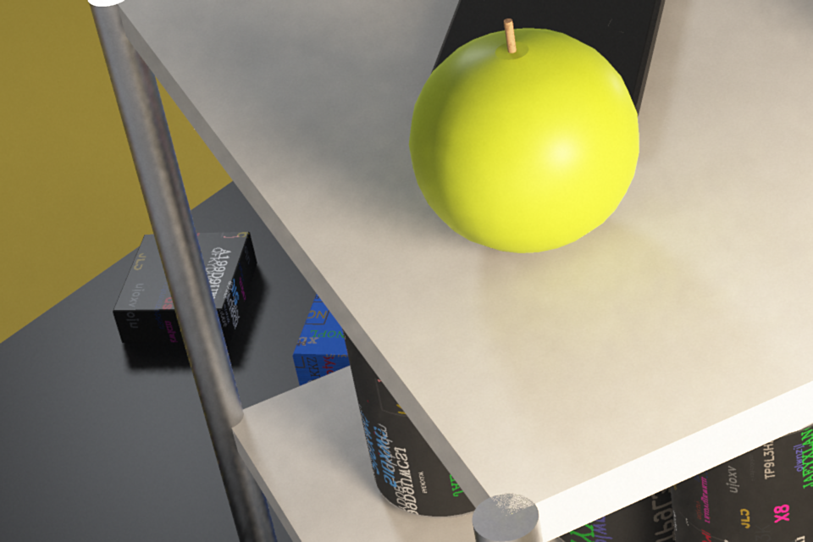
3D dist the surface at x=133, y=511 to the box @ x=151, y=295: 18.0 centimetres
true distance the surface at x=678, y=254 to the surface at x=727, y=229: 1.8 centimetres
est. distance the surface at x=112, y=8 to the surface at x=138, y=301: 59.0 centimetres
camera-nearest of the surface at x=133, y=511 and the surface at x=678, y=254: the surface at x=678, y=254
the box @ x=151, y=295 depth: 135.1 centimetres
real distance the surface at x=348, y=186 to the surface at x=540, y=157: 10.2 centimetres
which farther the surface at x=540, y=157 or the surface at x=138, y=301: the surface at x=138, y=301
